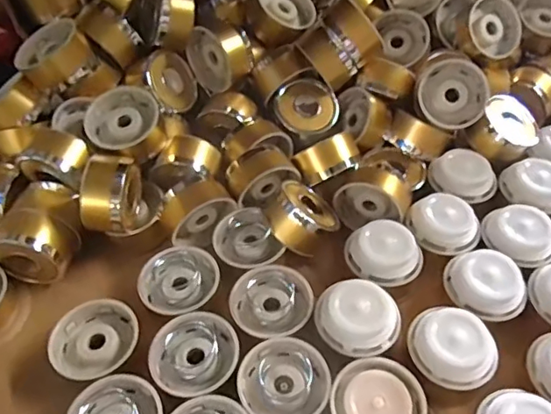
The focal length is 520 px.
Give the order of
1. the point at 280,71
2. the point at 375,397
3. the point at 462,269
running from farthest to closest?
the point at 280,71 > the point at 462,269 > the point at 375,397

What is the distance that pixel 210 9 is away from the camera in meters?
0.562

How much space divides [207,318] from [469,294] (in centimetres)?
21.2

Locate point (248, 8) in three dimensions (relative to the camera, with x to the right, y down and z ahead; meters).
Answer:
(-0.029, -0.209, 0.552)

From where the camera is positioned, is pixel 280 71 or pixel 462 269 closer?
pixel 462 269

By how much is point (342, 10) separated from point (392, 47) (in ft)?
0.265

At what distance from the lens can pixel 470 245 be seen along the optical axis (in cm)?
46.2

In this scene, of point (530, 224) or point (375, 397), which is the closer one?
point (375, 397)

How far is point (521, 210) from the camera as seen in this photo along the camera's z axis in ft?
1.521

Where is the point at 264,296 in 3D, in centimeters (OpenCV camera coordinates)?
(-0.9, 7.5, 43.8)

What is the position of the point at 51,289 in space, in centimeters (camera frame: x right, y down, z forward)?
(-20.5, 7.5, 48.4)

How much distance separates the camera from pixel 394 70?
0.545m

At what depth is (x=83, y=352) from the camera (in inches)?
16.25

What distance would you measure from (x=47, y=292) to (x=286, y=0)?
1.235ft

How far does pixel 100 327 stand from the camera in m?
0.425

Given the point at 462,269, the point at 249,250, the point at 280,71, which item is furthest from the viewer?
the point at 280,71

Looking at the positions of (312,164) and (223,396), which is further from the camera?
(312,164)

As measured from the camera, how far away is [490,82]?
0.562 m

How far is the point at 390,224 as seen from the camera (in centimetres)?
45.9

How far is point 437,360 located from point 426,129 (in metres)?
0.246

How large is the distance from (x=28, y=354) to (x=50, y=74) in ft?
0.821

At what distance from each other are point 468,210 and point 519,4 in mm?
291

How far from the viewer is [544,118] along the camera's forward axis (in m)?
0.565
